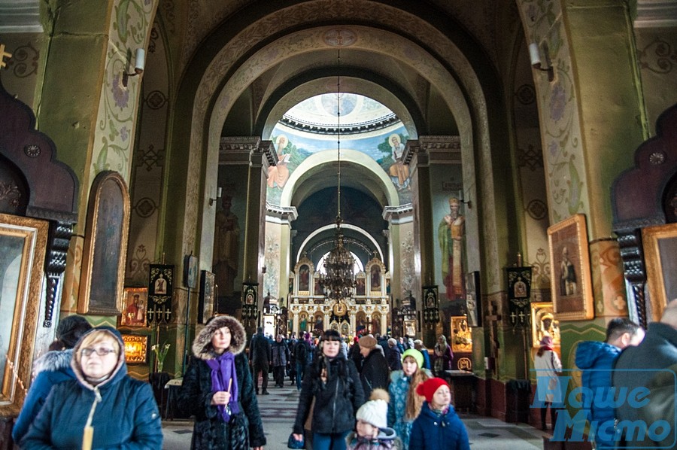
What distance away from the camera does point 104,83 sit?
4.93 meters

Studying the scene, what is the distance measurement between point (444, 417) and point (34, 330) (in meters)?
3.52

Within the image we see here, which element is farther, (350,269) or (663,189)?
(350,269)

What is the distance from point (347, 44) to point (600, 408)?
9901 mm

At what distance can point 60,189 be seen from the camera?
432 cm

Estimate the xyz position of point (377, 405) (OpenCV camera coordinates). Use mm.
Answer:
(275, 1253, 3264)

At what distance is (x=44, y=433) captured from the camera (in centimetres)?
212

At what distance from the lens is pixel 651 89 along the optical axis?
187 inches

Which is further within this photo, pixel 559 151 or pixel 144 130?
pixel 144 130

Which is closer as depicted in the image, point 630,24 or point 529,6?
point 630,24

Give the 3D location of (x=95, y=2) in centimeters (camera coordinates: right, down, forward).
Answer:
(-263, -241, 509)

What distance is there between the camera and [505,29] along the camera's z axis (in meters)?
9.15

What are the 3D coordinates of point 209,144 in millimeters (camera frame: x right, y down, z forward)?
(-2705, -1680, 9844)

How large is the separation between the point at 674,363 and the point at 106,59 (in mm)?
5417

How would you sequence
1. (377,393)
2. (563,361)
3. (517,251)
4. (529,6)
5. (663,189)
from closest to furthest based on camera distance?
(377,393) < (663,189) < (563,361) < (529,6) < (517,251)

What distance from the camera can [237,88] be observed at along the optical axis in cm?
1066

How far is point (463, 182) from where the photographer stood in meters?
10.3

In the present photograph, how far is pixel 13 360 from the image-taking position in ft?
13.1

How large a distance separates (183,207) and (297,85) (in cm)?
740

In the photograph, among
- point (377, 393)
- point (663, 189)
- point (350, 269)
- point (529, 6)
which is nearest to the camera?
point (377, 393)

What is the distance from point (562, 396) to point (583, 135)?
2.81m

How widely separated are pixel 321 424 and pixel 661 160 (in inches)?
144

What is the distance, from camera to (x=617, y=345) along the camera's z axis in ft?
10.00
